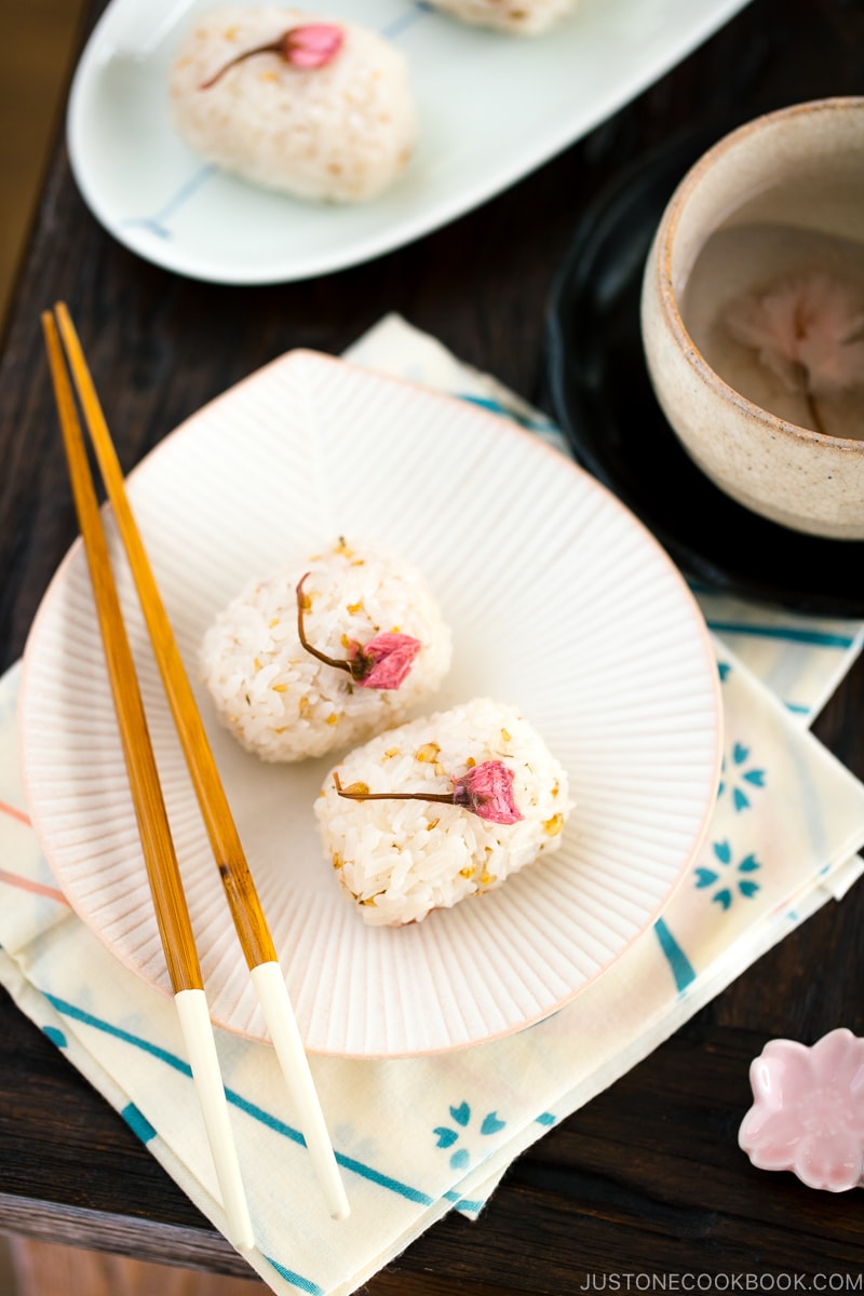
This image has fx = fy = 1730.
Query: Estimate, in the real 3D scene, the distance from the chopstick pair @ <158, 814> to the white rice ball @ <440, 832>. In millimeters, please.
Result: 59 millimeters
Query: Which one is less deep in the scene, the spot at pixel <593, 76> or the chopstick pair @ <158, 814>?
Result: The chopstick pair @ <158, 814>
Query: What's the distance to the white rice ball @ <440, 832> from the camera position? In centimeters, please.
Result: 34.9 centimeters
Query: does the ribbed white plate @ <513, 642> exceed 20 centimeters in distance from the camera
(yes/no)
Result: Yes
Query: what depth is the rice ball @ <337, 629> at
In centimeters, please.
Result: 36.4 centimeters
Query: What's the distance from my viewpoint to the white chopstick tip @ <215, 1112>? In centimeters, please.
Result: 33.1 centimeters
